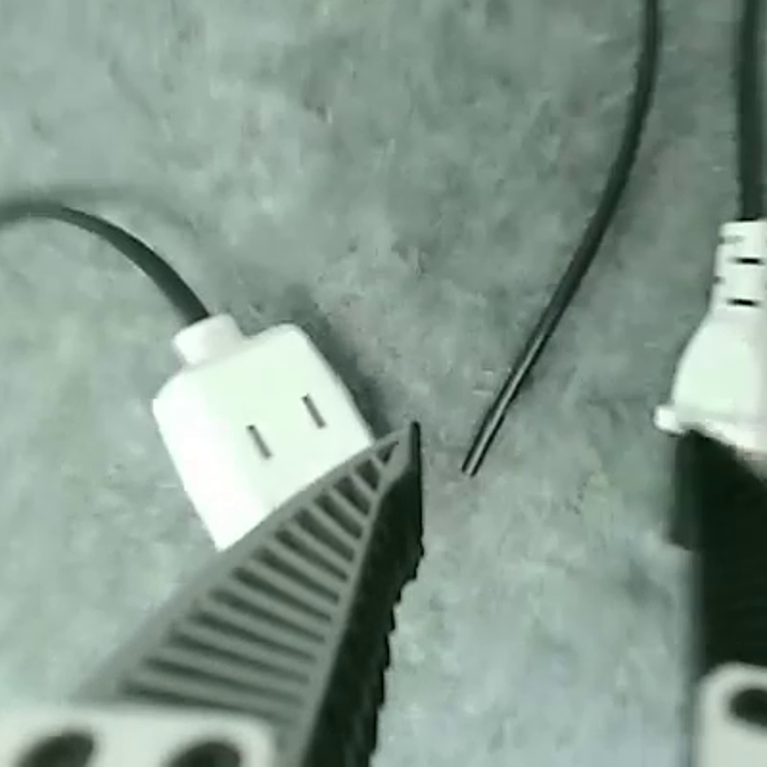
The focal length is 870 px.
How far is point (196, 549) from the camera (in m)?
0.184
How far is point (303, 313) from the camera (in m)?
0.168
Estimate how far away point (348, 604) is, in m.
0.091
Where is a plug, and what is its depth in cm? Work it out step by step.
Position in the image: (259, 417)
Edge pixels: (173, 461), (321, 356)
Span in the image = √((321 − 173)² + (461 − 356)²) = 181 px
Real span ≈ 3.2 cm
Depth = focal length × real span ÷ span in the image = 870 × 3.2 ÷ 181 = 15.4 cm
